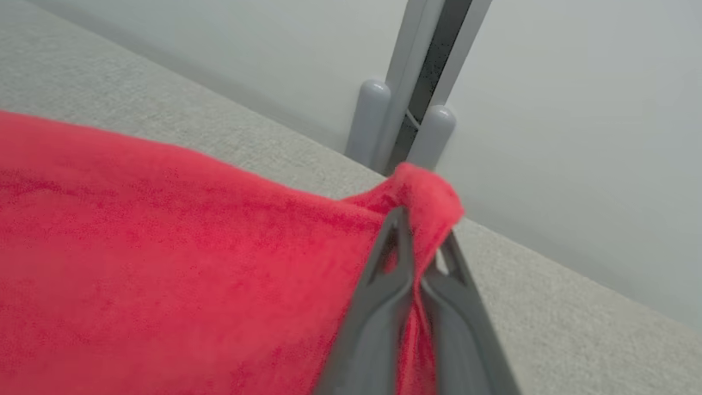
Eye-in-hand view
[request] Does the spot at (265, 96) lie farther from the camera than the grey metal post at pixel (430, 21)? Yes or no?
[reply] Yes
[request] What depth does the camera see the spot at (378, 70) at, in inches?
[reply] 18.9 inches
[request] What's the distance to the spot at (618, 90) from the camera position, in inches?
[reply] 14.5 inches
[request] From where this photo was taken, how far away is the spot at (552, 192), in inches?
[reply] 17.2 inches
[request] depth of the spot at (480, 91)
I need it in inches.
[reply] 16.9 inches
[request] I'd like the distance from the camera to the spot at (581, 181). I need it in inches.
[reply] 16.5 inches
